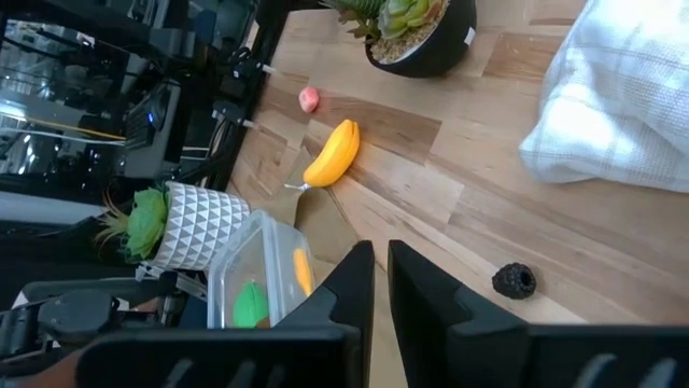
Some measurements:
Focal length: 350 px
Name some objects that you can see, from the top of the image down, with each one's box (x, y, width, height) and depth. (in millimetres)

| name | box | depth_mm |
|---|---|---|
| white checkered cloth | [520, 0, 169, 192] | 192 |
| black plant pot | [366, 0, 111, 78] | 276 |
| pink toy fruit | [298, 86, 22, 27] | 477 |
| yellow toy banana | [304, 120, 56, 69] | 384 |
| brown paper | [259, 149, 99, 115] | 425 |
| white geometric plant pot | [147, 181, 103, 90] | 509 |
| green succulent plant | [95, 189, 73, 73] | 488 |
| clear plastic container | [208, 210, 105, 119] | 457 |
| orange toy vegetable | [293, 248, 20, 49] | 398 |
| black toy blackberry | [492, 263, 44, 37] | 219 |
| green toy vegetable | [233, 281, 36, 48] | 428 |

